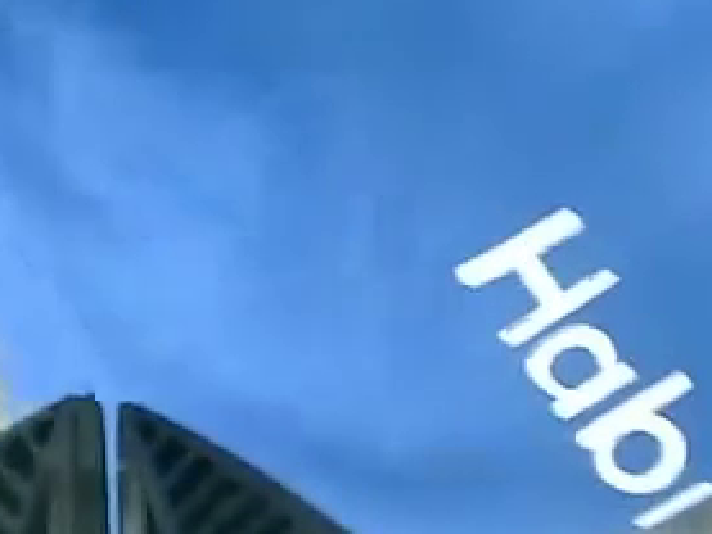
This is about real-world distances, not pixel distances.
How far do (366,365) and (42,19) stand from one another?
0.079 metres

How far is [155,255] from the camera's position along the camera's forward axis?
7.60 inches

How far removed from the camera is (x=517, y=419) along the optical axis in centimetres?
20.4

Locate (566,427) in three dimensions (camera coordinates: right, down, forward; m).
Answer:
(0.035, 0.027, 0.205)

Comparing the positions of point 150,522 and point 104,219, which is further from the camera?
point 104,219

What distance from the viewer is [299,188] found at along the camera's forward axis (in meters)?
0.191

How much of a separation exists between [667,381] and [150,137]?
0.094 metres

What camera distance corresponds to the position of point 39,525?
10.6 cm

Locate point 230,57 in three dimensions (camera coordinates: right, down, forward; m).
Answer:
(-0.020, -0.033, 0.183)

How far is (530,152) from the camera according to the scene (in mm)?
190

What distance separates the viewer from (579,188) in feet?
0.632

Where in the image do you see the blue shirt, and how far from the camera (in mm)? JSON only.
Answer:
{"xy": [386, 83], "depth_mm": 186}

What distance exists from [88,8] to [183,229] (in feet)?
0.129

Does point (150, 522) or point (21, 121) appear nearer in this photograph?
point (150, 522)

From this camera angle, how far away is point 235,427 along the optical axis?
202 mm

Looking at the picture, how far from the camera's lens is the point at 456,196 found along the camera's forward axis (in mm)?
192

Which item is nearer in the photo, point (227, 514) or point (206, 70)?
point (227, 514)

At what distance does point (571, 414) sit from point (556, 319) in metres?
0.017
